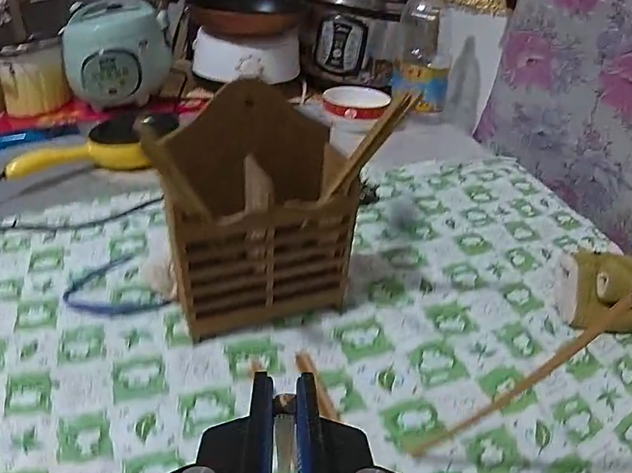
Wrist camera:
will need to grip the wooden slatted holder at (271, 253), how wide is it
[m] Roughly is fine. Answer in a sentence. Measured across, the wooden slatted holder at (271, 253) comes to 0.14 m.
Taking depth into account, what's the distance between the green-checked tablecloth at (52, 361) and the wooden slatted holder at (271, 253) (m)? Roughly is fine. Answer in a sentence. The distance separating the green-checked tablecloth at (52, 361) and the wooden slatted holder at (271, 253) is roughly 0.20 m.
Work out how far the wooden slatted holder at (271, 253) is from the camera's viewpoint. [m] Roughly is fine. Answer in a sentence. The wooden slatted holder at (271, 253) has a depth from the camera of 0.36 m.
